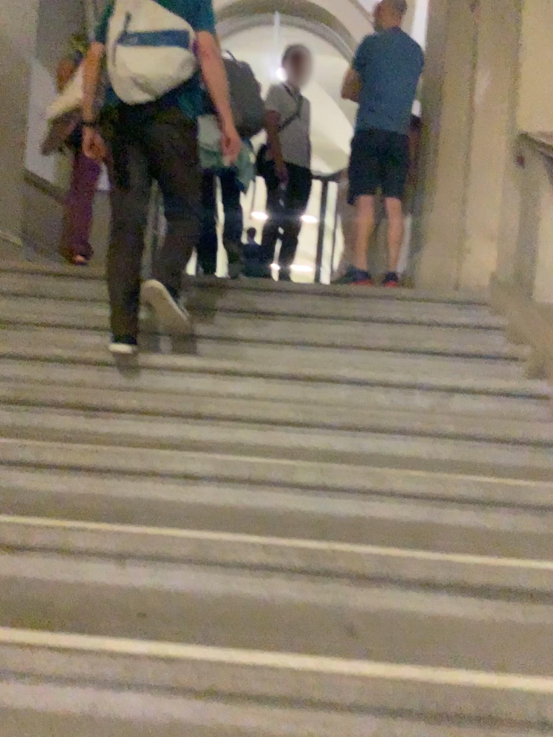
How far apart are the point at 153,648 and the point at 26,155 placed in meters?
3.99

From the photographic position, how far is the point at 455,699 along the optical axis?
50.0 inches

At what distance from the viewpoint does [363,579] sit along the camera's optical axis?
5.07ft

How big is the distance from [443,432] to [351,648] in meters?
1.11

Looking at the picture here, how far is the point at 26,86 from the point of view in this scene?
4320 millimetres

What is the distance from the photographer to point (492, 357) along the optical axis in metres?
2.94

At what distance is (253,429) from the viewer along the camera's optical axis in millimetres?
2289

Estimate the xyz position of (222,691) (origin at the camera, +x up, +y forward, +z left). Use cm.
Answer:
(-68, 126, 11)

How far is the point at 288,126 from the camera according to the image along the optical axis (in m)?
4.20

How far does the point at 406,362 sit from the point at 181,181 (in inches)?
50.4

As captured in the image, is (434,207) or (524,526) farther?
(434,207)

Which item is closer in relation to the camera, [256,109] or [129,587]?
[129,587]

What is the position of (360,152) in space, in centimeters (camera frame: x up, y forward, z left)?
(122, 357, -50)

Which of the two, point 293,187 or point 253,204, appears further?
point 293,187

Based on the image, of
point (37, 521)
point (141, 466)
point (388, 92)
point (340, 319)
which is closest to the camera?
point (37, 521)

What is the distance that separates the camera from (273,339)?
302 centimetres

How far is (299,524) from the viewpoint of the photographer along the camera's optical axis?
188 centimetres

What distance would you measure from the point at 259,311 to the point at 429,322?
92 centimetres

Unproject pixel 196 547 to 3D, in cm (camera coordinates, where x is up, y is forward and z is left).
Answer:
(-52, 170, 22)

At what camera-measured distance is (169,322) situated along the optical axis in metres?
2.41

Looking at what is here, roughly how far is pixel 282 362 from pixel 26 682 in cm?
174

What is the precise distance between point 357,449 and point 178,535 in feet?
2.58

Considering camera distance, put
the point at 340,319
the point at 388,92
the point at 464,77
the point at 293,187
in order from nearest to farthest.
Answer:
the point at 340,319 → the point at 388,92 → the point at 464,77 → the point at 293,187
